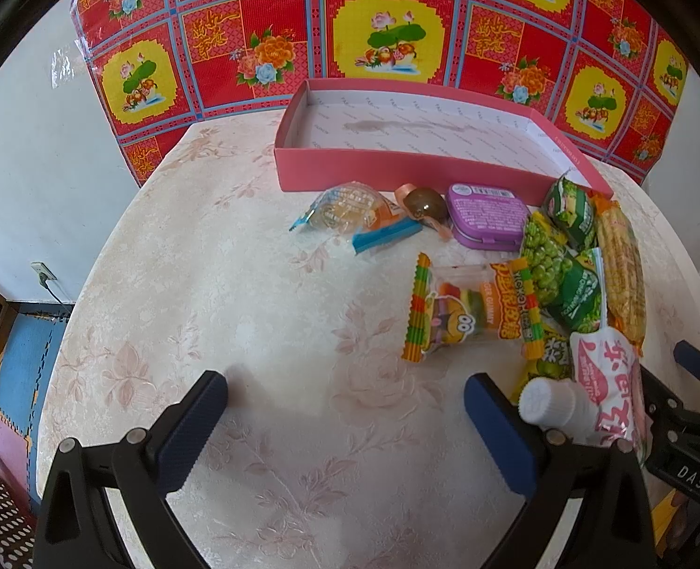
What's the distance from my viewpoint to the gummy bag near (469, 306)? No need to be exact. 11 centimetres
Between the surface at (426, 156) and the surface at (345, 417), what's closest to the camera? the surface at (345, 417)
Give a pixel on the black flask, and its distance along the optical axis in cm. no black flask visible
Can you see the tabletop? Write 1 for yes and 0 for no. 1
Can you tell how far the purple tin is from the camera? No need to be exact. 15 centimetres
The surface at (304, 97) or the pink box near (403, 170), which one's closer? the pink box near (403, 170)
What is the distance between the camera and the surface at (430, 79)? No need to be exact. 25 centimetres
